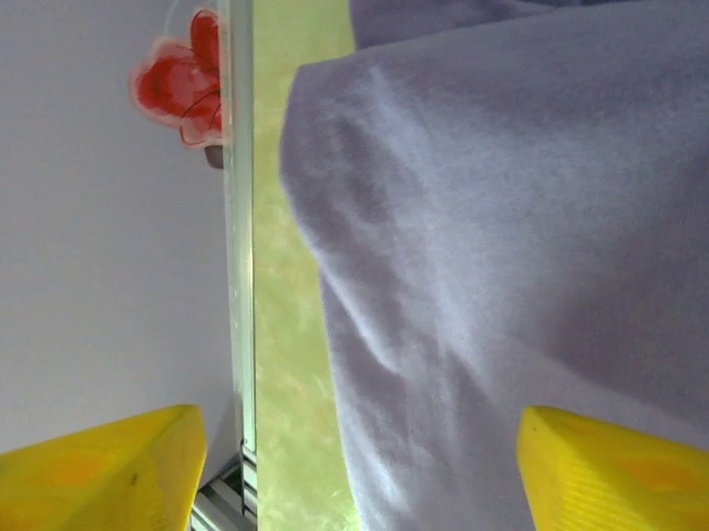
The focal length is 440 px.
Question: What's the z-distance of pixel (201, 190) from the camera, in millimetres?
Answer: 253 millimetres, roughly.

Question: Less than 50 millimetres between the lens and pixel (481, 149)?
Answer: nope

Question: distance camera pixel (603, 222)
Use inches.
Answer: Close to 4.4 inches.

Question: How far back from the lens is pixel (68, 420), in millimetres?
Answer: Maybe 237 millimetres.

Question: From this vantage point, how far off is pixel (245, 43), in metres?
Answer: Around 0.173 metres.

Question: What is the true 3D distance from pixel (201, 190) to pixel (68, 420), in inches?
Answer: Around 5.8 inches, point to point.

